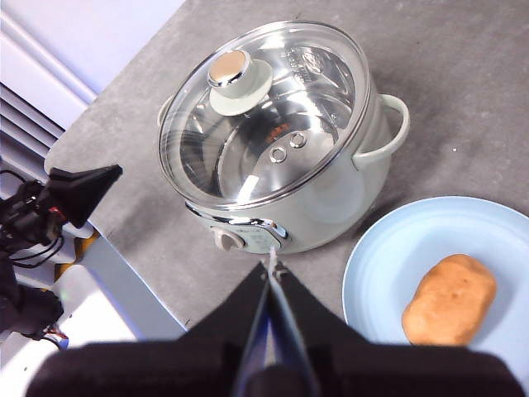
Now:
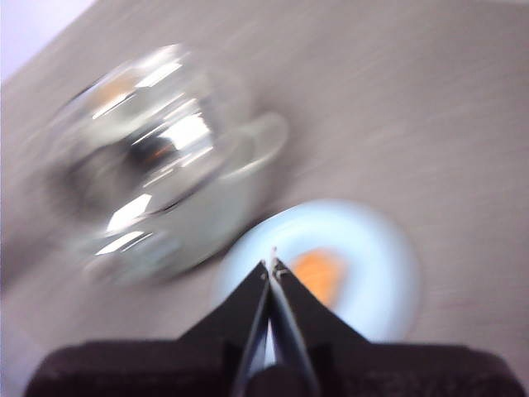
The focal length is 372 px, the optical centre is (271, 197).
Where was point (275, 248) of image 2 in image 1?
[404, 244]
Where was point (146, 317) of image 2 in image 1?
hidden
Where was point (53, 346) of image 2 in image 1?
[175, 303]
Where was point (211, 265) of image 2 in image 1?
[327, 251]
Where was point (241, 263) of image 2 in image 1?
[362, 255]
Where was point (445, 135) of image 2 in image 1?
out of view
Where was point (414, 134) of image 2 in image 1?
out of view
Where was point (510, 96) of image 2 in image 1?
out of view
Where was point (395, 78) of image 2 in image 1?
out of view
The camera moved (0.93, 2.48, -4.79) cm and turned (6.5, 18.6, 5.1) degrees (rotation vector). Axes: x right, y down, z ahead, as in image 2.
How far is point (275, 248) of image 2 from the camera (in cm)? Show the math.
In image 1: (404, 244)
Lens distortion: small
Corrected for the turn = (404, 244) rotated by (-6.5, -18.6, -5.1) degrees = (285, 277)
Parallax in y = 277 - 248 = 29 px
Pixels from centre = 277 - 197 = 80 px
Depth = (focal length * move down - pixels from centre * move ahead) / parallax = (372 * 2.48 - 80 * (-4.79)) / 29 = (922.56 - (-383.2)) / 29 = 1305.76 / 29 = 45.0 cm
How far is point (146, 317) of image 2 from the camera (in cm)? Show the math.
In image 1: hidden, so can't triangulate
Depth ≈ 44.6 cm
